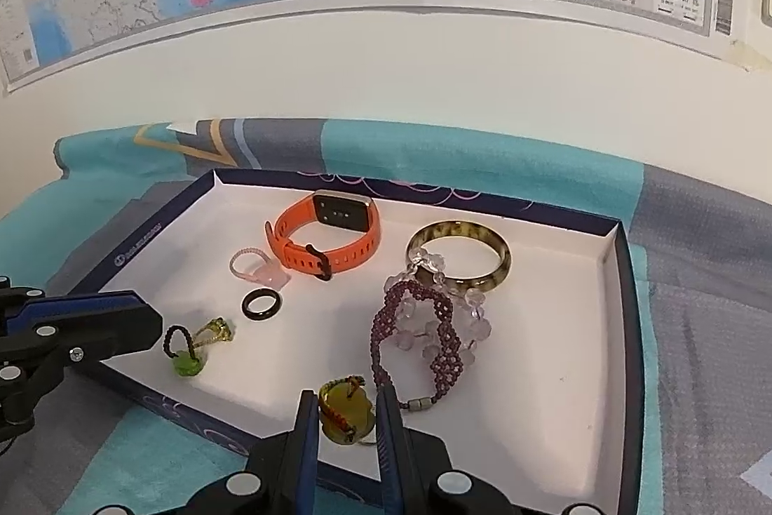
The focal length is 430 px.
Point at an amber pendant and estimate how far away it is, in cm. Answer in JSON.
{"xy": [342, 400], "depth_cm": 12.1}
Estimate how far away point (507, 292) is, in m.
0.224
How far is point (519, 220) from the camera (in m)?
0.244
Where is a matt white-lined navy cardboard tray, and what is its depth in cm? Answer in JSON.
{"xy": [545, 419], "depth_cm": 16.7}
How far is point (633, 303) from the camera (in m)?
0.171
